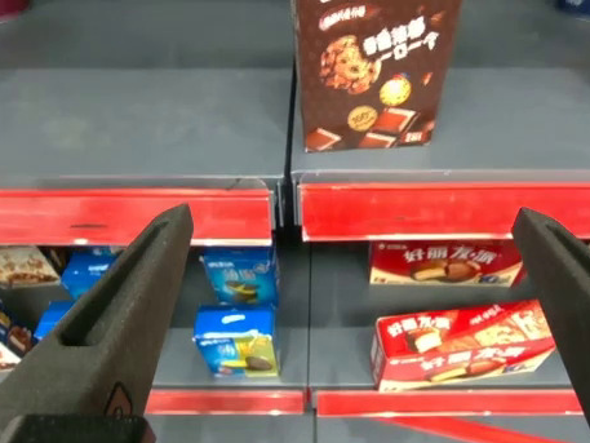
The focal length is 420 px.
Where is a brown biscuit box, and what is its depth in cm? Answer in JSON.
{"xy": [375, 44], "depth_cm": 25.0}
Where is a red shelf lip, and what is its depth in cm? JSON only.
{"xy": [50, 217], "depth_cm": 29.4}
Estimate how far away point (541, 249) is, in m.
0.112
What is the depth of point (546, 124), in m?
0.335
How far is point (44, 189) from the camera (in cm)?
29.0
